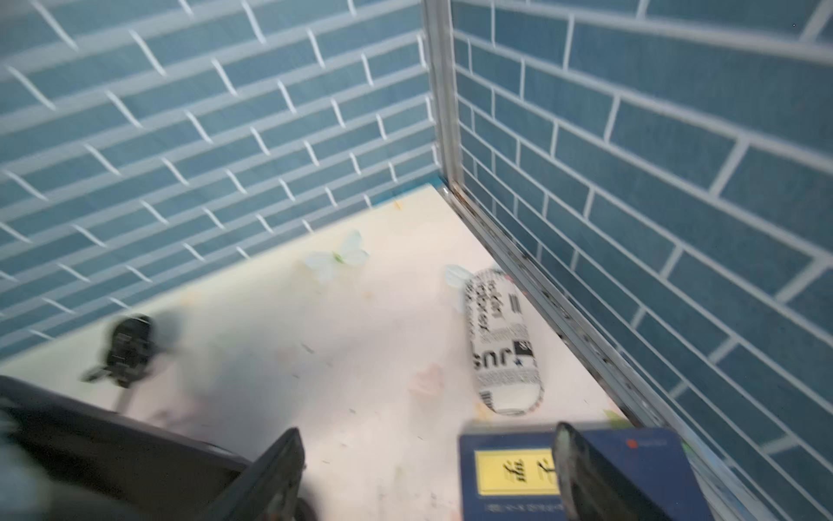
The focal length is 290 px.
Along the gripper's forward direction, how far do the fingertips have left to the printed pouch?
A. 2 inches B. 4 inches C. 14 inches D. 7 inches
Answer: D. 7 inches
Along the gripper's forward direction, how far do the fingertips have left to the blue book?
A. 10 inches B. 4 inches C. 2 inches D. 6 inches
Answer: B. 4 inches
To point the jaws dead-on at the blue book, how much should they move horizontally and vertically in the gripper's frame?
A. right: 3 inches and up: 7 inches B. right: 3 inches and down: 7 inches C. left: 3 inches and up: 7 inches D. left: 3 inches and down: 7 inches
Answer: B. right: 3 inches and down: 7 inches
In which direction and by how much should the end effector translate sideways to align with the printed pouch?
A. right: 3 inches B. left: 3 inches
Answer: A. right: 3 inches
